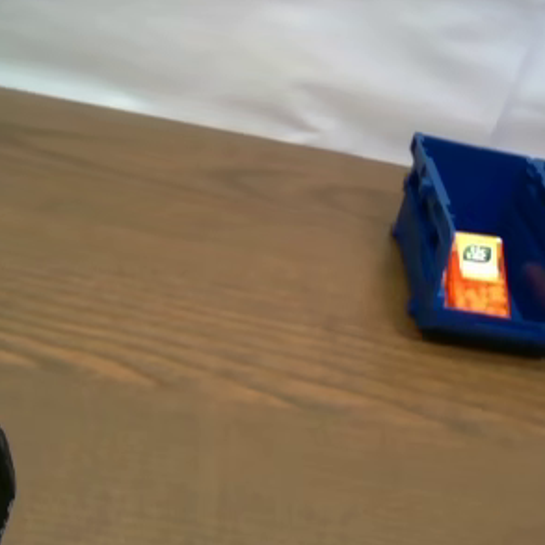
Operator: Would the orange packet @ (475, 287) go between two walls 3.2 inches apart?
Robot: Yep
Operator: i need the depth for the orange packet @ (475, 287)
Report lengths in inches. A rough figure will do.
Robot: About 15 inches
